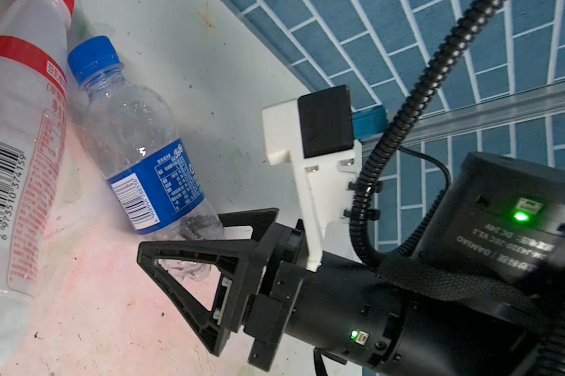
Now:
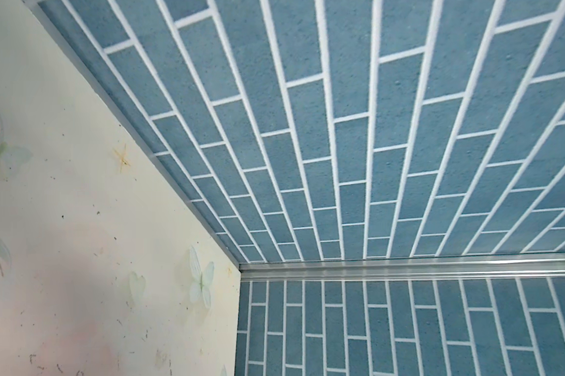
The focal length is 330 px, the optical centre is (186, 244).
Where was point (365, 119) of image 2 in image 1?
out of view
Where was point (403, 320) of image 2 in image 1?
out of view
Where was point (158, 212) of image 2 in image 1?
[255, 79]
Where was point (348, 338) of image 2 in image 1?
hidden
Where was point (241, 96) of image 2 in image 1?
out of view
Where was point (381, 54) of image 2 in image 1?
out of view
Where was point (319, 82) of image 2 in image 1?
out of view
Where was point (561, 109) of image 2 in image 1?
out of view
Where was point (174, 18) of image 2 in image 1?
out of view
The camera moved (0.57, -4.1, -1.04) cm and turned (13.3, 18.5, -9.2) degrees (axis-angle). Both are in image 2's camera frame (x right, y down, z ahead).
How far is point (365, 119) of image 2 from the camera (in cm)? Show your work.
Match in image 1: out of view, so can't triangulate
Depth ≈ 36.5 cm
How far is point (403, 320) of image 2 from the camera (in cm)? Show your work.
Match in image 1: out of view, so can't triangulate
Depth ≈ 65.0 cm
